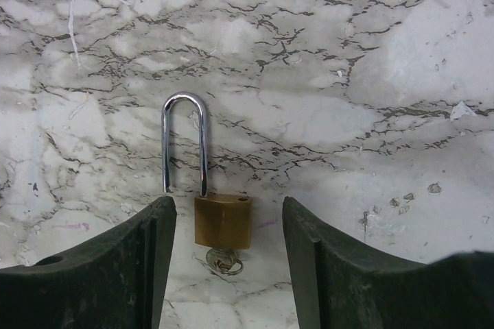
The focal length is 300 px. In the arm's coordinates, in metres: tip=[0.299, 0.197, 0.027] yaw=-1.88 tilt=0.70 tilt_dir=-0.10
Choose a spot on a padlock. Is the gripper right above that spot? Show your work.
Padlock: pixel (223, 223)
Where the gripper would land: (227, 204)
Gap right in the picture ≈ -0.002 m
Gap up in the picture ≈ -0.009 m
Picture right, in the arm's axes = (cos(yaw), sin(yaw)) = (cos(-1.88), sin(-1.88)) = (-0.304, -0.953)
Picture up, in the arm's axes = (-sin(yaw), cos(yaw)) = (0.953, -0.304)
Move = gap right × picture right + gap up × picture up = -0.002 × (-0.304, -0.953) + (-0.009) × (0.953, -0.304) = (-0.008, 0.005) m
Goal = tip + move = (0.299, 0.197) + (-0.008, 0.005) = (0.291, 0.202) m
Distance to move = √((-0.008)² + 0.005²) = 0.009 m
Lined up (within 0.02 m)? 0.009 < 0.02, so yes
